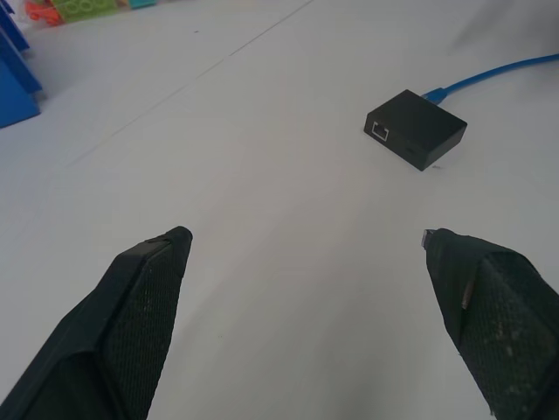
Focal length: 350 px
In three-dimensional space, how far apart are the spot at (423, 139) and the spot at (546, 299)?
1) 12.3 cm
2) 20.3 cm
2
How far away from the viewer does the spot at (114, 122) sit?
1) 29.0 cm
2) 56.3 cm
1
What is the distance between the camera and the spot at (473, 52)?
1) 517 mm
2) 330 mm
2
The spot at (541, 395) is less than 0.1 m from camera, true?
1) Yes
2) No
1
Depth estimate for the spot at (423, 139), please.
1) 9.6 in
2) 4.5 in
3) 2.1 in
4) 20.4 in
1
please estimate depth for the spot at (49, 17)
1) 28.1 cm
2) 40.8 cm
2
